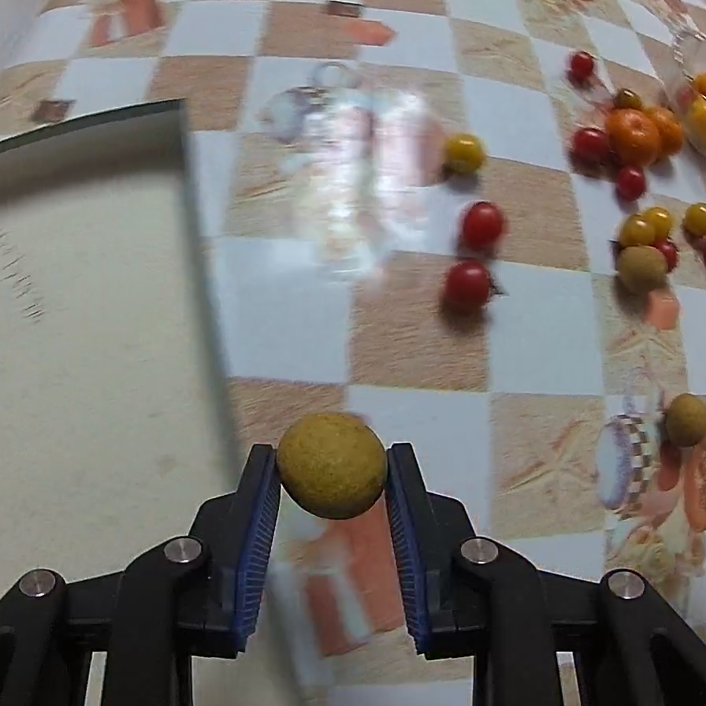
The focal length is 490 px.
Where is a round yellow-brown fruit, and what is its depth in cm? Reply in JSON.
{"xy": [330, 466], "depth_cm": 10.8}
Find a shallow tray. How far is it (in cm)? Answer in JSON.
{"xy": [13, 347], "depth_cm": 19.0}
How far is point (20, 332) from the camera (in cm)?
19.3
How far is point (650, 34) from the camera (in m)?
0.321
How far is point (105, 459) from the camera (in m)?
0.182
